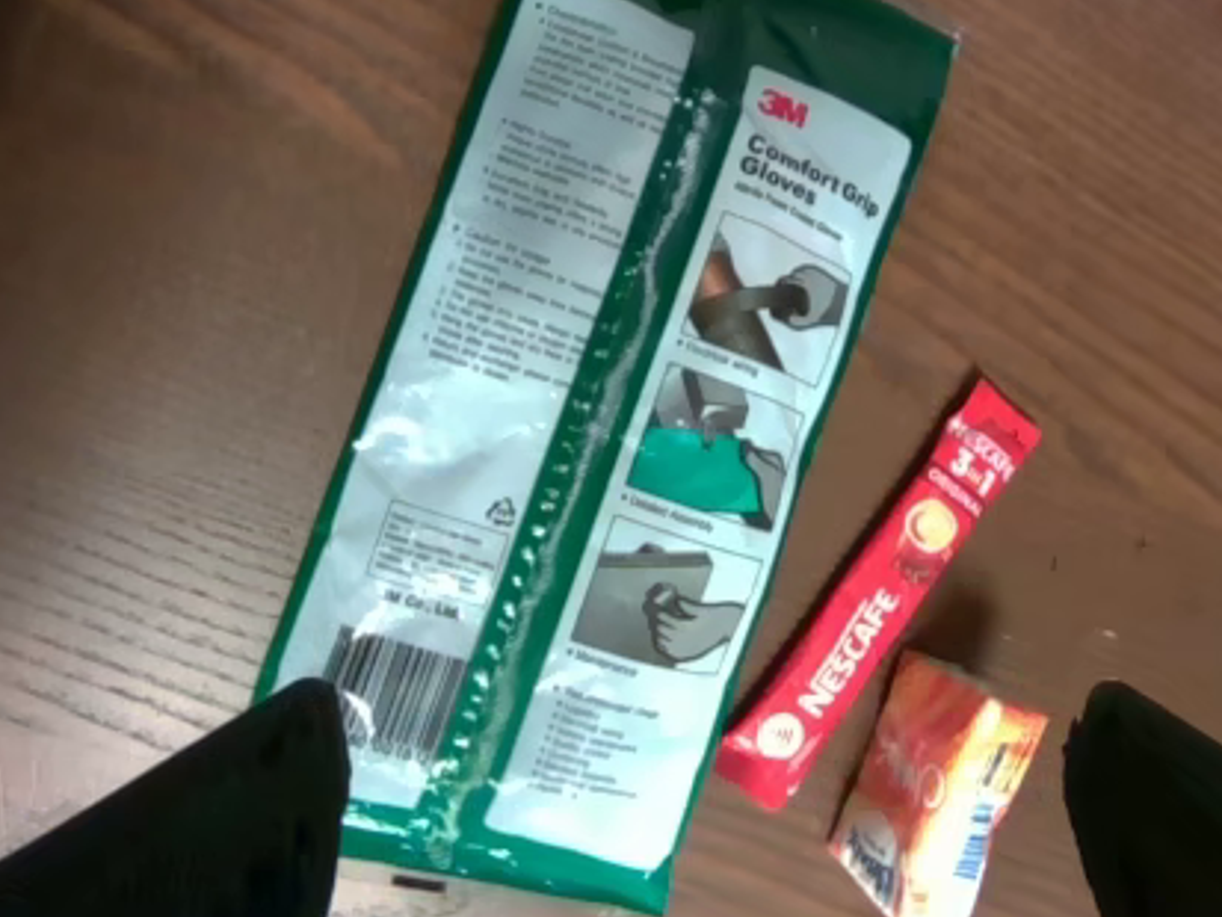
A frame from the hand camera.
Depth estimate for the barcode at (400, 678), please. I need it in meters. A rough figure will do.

0.27m

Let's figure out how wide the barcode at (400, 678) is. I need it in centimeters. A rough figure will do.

3cm

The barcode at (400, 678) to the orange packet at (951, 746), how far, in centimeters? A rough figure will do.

16cm

